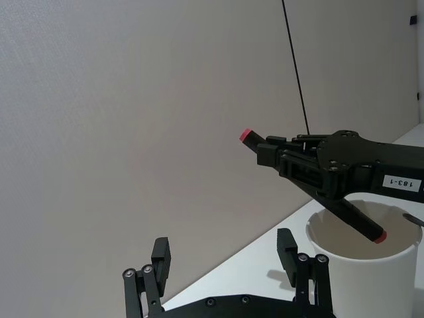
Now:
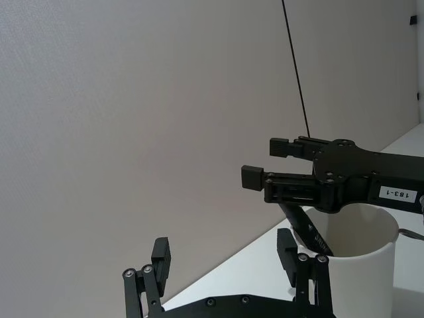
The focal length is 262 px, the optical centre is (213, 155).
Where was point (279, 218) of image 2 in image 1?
[280, 218]
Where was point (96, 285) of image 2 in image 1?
[96, 285]
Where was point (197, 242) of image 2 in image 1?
[197, 242]
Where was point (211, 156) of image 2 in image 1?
[211, 155]
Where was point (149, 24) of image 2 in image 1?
[149, 24]
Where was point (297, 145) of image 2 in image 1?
[295, 144]
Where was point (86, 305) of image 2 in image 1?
[86, 305]
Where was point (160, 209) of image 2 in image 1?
[160, 208]
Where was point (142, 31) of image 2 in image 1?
[141, 31]
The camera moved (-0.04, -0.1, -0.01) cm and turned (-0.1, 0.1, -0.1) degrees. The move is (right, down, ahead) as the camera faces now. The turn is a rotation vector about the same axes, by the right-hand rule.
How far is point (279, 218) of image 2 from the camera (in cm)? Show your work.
Match in image 1: (280, 218)
Lens distortion: small
With the camera's turn undone = (280, 218) rotated by (0.1, -0.1, 0.1) degrees = (279, 218)
Parallax in x = 279 - 279 = 0 px, too small to triangulate
Depth ≈ 45.4 cm
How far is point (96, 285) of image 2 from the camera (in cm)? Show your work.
Match in image 1: (96, 285)
Lens distortion: small
With the camera's turn undone = (96, 285) rotated by (0.1, -0.1, 0.1) degrees = (95, 284)
Parallax in x = 95 - 96 = -1 px, too small to triangulate
Depth ≈ 30.4 cm
